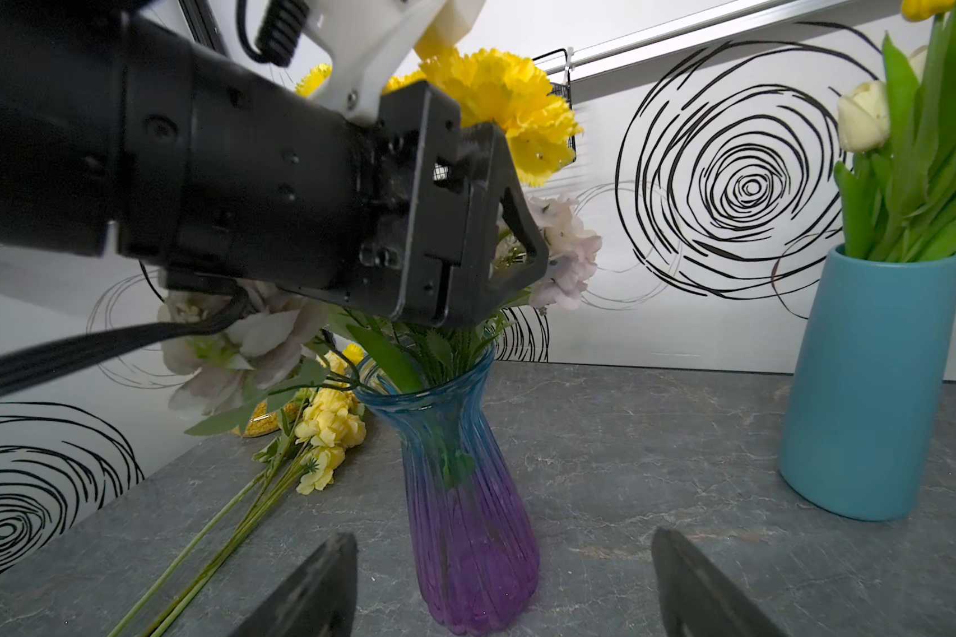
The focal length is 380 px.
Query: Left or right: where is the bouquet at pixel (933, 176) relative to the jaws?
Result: For the bouquet at pixel (933, 176), it's right.
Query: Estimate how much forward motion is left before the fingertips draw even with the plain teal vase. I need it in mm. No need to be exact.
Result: Roughly 180mm ahead of the tips.
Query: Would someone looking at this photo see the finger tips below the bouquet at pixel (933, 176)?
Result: Yes.
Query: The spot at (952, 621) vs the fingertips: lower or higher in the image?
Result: In the image, the spot at (952, 621) appears lower than the fingertips.
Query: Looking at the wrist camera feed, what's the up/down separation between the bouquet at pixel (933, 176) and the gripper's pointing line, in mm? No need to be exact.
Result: You need 67mm up.
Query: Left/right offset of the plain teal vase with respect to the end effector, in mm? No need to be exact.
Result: About 276mm right, I think.
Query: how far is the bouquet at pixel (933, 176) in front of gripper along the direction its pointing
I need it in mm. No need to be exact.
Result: The bouquet at pixel (933, 176): 179mm.
